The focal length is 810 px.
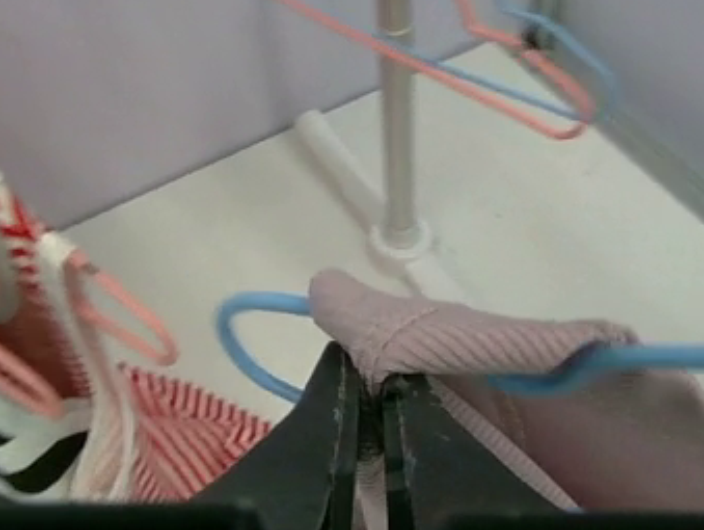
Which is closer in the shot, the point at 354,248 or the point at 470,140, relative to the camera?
the point at 354,248

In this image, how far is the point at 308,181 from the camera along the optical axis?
805mm

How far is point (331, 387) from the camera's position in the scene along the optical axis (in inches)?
4.77

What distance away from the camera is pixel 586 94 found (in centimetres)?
88.4

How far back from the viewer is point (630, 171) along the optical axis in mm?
801

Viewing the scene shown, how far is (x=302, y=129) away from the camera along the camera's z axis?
828 mm

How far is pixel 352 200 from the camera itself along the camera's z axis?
781mm

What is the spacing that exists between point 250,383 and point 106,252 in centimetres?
20.1

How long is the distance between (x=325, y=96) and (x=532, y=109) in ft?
0.731

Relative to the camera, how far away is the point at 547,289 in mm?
716

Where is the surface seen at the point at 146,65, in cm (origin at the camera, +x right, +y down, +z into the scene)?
(-17.6, -17.1, 70.3)

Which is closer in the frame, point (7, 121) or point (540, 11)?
point (7, 121)

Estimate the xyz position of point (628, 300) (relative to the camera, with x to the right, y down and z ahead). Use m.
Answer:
(0.245, 0.031, 0.707)

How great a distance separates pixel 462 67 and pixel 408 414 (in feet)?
2.780

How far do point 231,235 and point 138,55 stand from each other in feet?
0.595

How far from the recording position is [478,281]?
72.5cm

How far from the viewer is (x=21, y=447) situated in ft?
1.264

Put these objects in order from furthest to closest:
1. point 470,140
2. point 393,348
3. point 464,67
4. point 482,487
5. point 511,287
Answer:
point 464,67 → point 470,140 → point 511,287 → point 393,348 → point 482,487

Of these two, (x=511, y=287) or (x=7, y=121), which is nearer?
(x=7, y=121)

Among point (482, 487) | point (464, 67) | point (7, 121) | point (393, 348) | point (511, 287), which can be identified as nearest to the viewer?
point (482, 487)

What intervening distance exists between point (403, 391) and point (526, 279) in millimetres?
624

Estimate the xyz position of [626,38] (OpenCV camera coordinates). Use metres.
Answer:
(0.293, -0.242, 0.849)

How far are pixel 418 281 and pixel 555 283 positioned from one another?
12.6 centimetres
